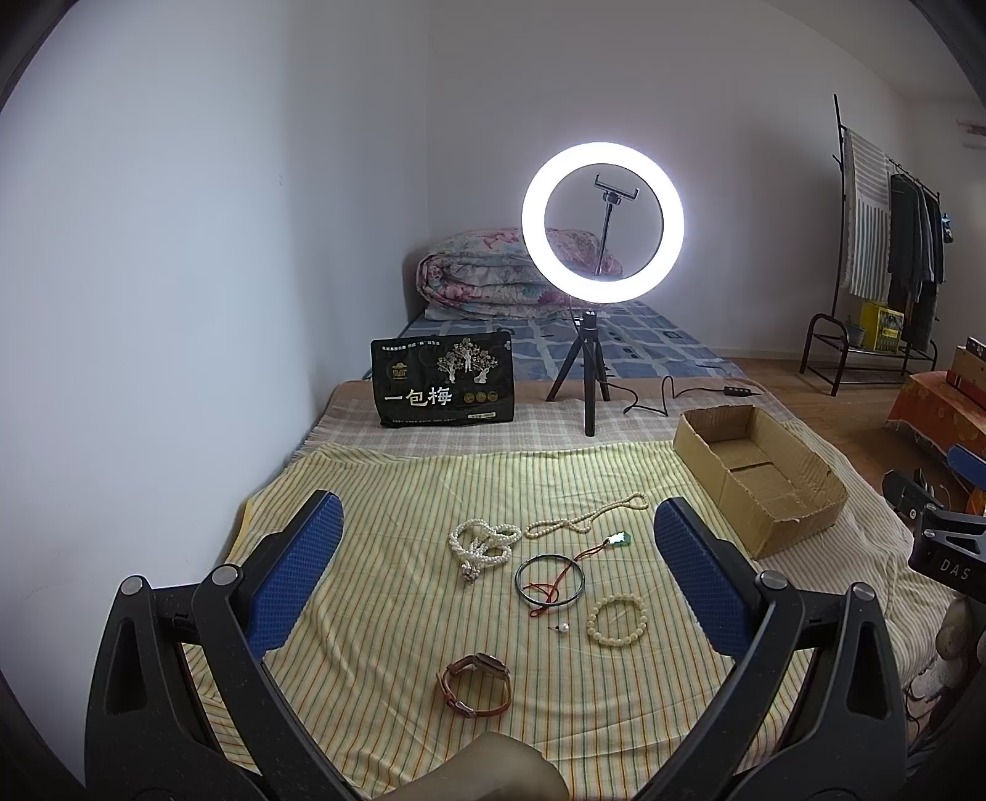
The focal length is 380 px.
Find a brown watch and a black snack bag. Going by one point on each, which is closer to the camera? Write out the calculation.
Brown watch: pixel (484, 663), depth ≈ 24.8 cm
Black snack bag: pixel (426, 379), depth ≈ 61.8 cm
Compare the depths: 24.8 < 61.8
Answer: brown watch
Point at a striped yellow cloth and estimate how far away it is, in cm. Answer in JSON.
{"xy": [392, 610], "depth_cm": 30.7}
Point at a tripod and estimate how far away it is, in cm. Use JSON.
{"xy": [586, 340], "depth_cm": 61.9}
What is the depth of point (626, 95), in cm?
134.9
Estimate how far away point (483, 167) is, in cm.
154.2
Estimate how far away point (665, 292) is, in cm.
176.4
